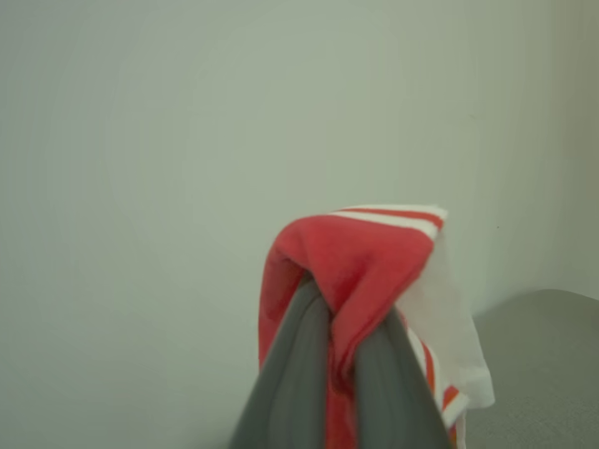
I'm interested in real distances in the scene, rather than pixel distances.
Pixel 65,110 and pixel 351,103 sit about 15in from each other.
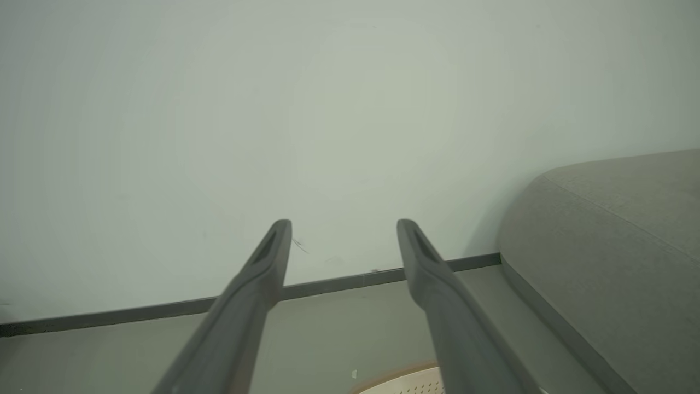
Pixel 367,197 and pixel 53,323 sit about 32in from each other.
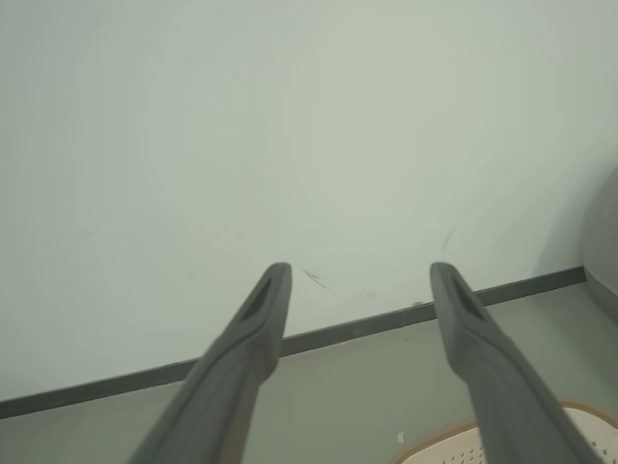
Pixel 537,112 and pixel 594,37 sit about 5in from each other.
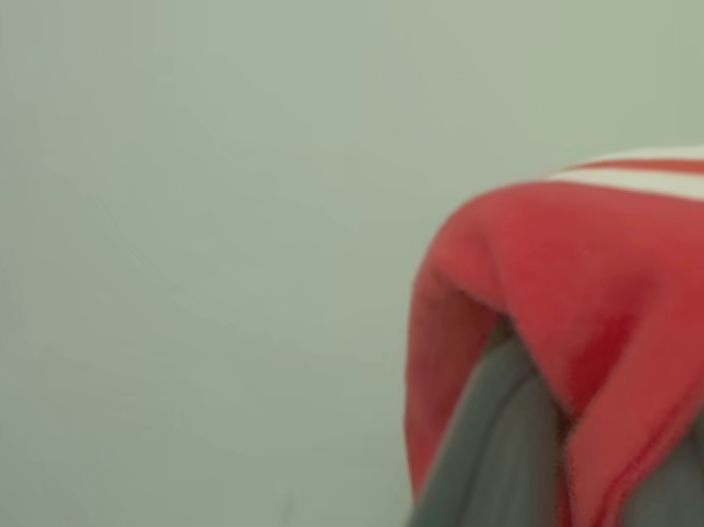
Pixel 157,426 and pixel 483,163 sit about 17in from each other.
